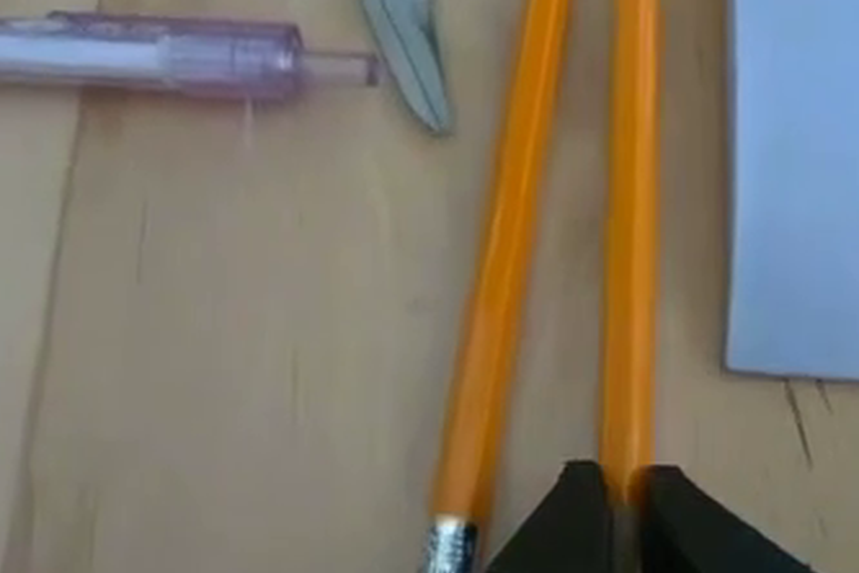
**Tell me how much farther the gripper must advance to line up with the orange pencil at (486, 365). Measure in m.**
0.012 metres

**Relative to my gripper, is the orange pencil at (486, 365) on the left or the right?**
left

